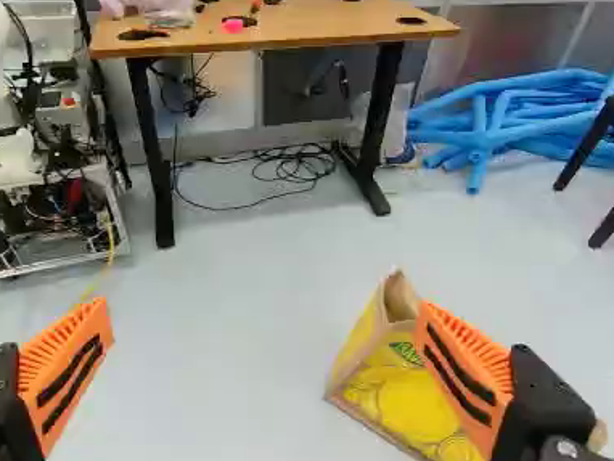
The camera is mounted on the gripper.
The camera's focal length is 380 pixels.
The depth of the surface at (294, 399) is 1.01 metres.
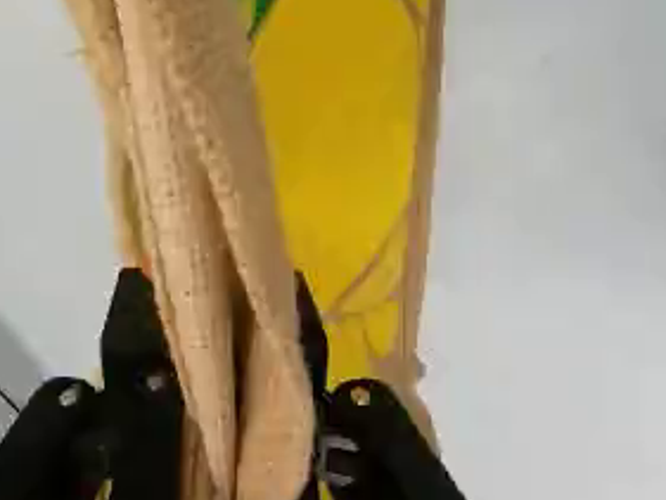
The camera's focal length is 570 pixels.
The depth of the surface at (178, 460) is 0.12 metres.
